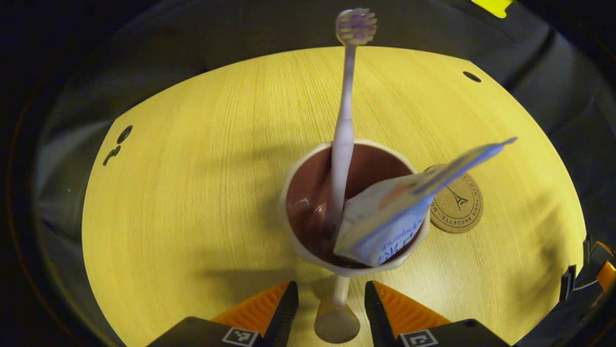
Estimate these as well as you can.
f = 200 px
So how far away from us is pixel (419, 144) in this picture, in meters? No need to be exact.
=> 0.23 meters
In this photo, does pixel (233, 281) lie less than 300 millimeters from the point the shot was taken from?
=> yes
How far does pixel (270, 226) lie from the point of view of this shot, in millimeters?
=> 195 millimeters
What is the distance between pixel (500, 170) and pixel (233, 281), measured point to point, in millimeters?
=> 399 millimeters
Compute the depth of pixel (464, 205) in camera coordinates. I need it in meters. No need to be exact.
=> 0.18 meters
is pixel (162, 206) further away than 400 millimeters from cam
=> no
